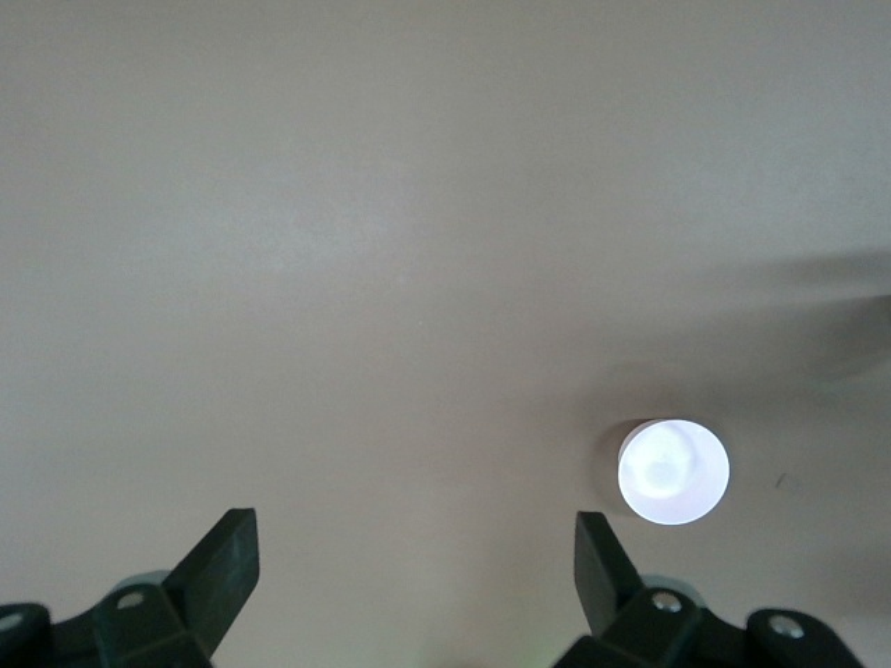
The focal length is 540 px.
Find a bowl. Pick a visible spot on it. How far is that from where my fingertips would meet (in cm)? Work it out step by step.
Where the fingertips would meet: pixel (416, 543), depth ≈ 16.4 cm
Bowl: pixel (674, 472), depth ≈ 61.8 cm
Ahead = object depth - fingertip depth = 61.8 - 16.4 = 45.4 cm
Right of the fingertips ≈ 26.9 cm
Down from the fingertips ≈ 9.0 cm
Total distance = √(ahead² + right² + down²) = √(45.4² + 26.9² + 9.0²) = 53.5 cm
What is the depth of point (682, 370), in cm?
60.9
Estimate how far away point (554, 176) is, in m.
0.587
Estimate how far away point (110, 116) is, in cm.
60.0
